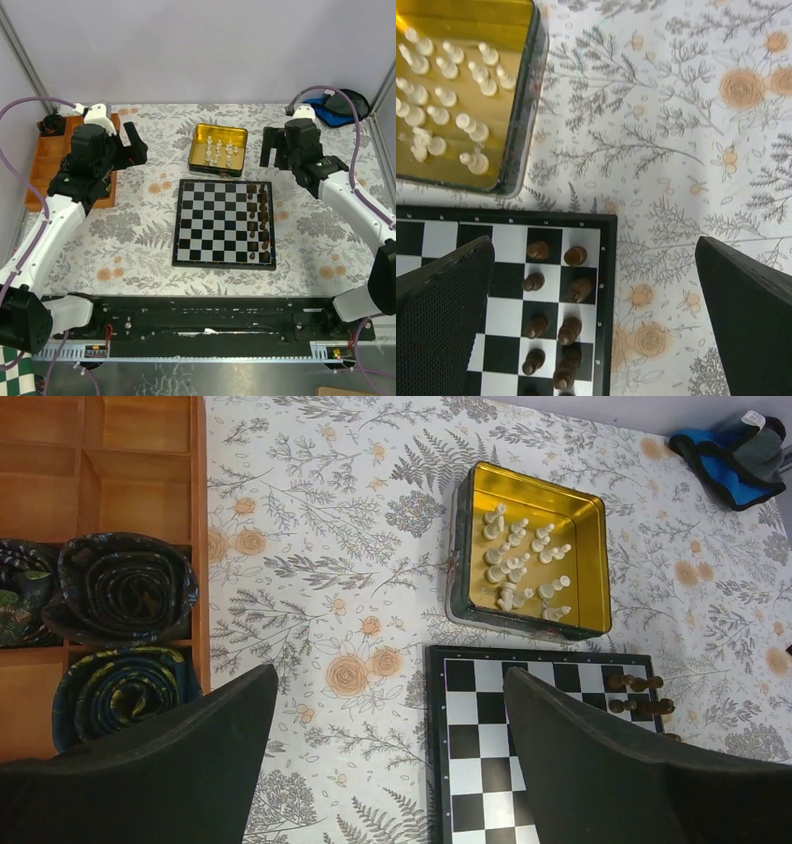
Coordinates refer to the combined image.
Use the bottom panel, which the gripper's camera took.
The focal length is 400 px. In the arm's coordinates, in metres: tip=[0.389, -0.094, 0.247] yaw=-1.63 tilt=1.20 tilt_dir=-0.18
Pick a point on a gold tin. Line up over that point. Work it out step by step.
Gold tin: pixel (588, 527)
Going straight down, the gripper lands at: (318, 720)
Error right in the image ≈ 0.303 m
Error up in the image ≈ 0.228 m
Image right, in the arm's axes = (cos(yaw), sin(yaw)) = (cos(-1.63), sin(-1.63)) = (-0.059, -0.998)
Image up, in the arm's axes = (-sin(yaw), cos(yaw)) = (0.998, -0.059)
Move = error right × image right + error up × image up = 0.303 × (-0.059, -0.998) + 0.228 × (0.998, -0.059) = (0.210, -0.316) m
New position = tip + move = (0.389, -0.094) + (0.210, -0.316) = (0.599, -0.410) m
Length of the move = √(0.210² + (-0.316)²) = 0.379 m
Lined up before moving (within 0.02 m)? 0.379 ≥ 0.02, so no
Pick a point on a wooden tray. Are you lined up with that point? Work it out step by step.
Wooden tray: pixel (103, 452)
Going straight down, the gripper lands at: (318, 720)
Error right in the image ≈ -0.195 m
Error up in the image ≈ 0.208 m
Image right, in the arm's axes = (cos(yaw), sin(yaw)) = (cos(-1.63), sin(-1.63)) = (-0.059, -0.998)
Image up, in the arm's axes = (-sin(yaw), cos(yaw)) = (0.998, -0.059)
Move = error right × image right + error up × image up = -0.195 × (-0.059, -0.998) + 0.208 × (0.998, -0.059) = (0.219, 0.182) m
New position = tip + move = (0.389, -0.094) + (0.219, 0.182) = (0.608, 0.088) m
Length of the move = √(0.219² + 0.182²) = 0.285 m
Lined up (within 0.02 m)? 0.285 ≥ 0.02, so no
